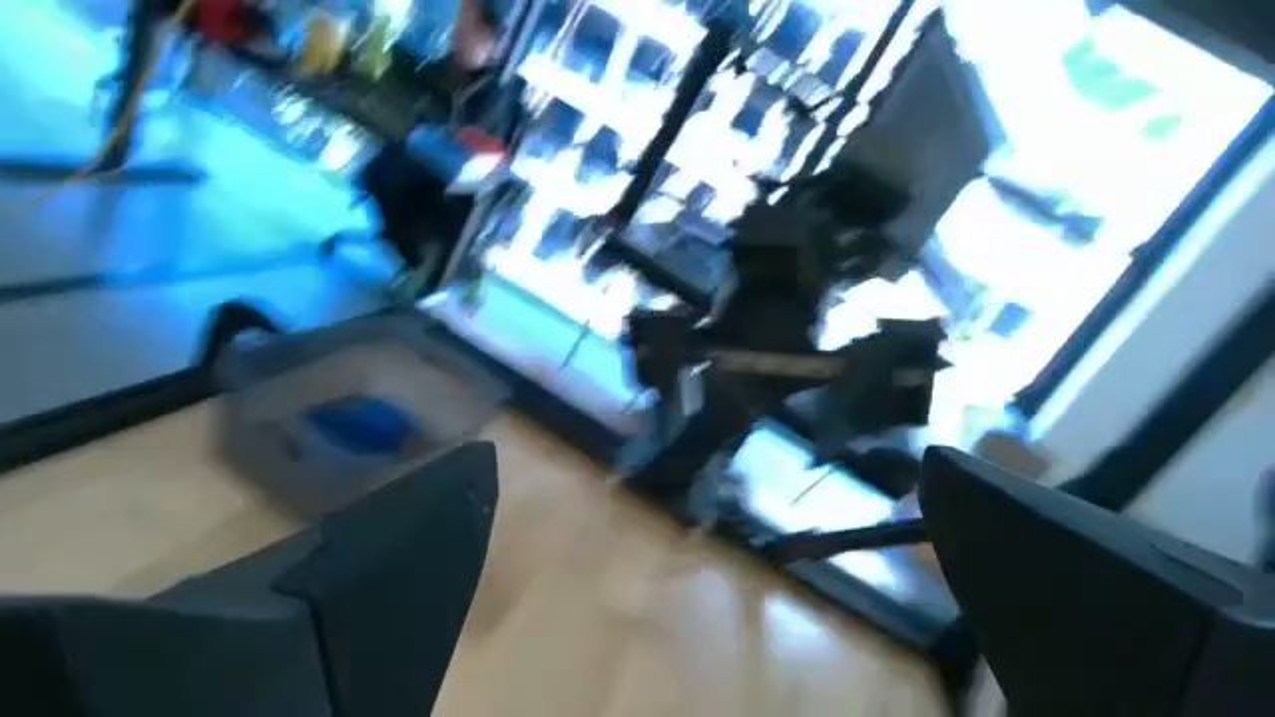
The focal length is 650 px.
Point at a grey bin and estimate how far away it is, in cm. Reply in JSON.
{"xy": [373, 357], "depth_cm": 63.1}
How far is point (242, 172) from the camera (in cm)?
331.6
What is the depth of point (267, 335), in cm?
54.8
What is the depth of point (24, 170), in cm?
233.4
